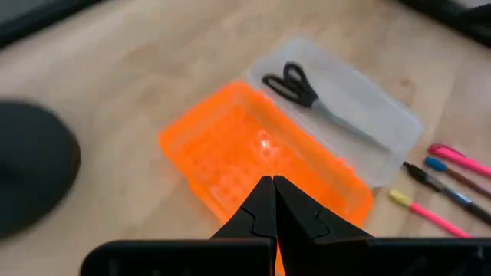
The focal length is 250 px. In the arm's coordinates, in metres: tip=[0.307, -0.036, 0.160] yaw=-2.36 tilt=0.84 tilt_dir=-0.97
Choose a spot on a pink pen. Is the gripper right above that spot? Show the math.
Pink pen: at (439, 149)
Going straight down, the gripper lands at: (225, 233)
Offset right in the image ~ 0.296 m
Offset up in the image ~ 0.115 m
Image right, in the arm's axes = (cos(yaw), sin(yaw)) = (cos(-2.36), sin(-2.36)) = (-0.710, -0.704)
Image up, in the arm's axes = (-sin(yaw), cos(yaw)) = (0.704, -0.710)
Move = offset right * image right + offset up * image up = 0.296 * (-0.710, -0.704) + 0.115 * (0.704, -0.710) = (-0.129, -0.290) m
Target = tip + move = (0.307, -0.036) + (-0.129, -0.290) = (0.178, -0.326) m
Distance to move = sqrt((-0.129)**2 + (-0.290)**2) = 0.317 m
Lined up (within 0.02 m)? 0.317 >= 0.02, so no
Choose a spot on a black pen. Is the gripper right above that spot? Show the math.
Black pen: at (418, 173)
Going straight down, the gripper lands at: (225, 233)
Offset right in the image ~ 0.247 m
Offset up in the image ~ 0.076 m
Image right, in the arm's axes = (cos(yaw), sin(yaw)) = (cos(-2.36), sin(-2.36)) = (-0.710, -0.704)
Image up, in the arm's axes = (-sin(yaw), cos(yaw)) = (0.704, -0.710)
Move = offset right * image right + offset up * image up = 0.247 * (-0.710, -0.704) + 0.076 * (0.704, -0.710) = (-0.122, -0.228) m
Target = tip + move = (0.307, -0.036) + (-0.122, -0.228) = (0.185, -0.264) m
Distance to move = sqrt((-0.122)**2 + (-0.228)**2) = 0.259 m
Lined up (within 0.02 m)? 0.259 >= 0.02, so no
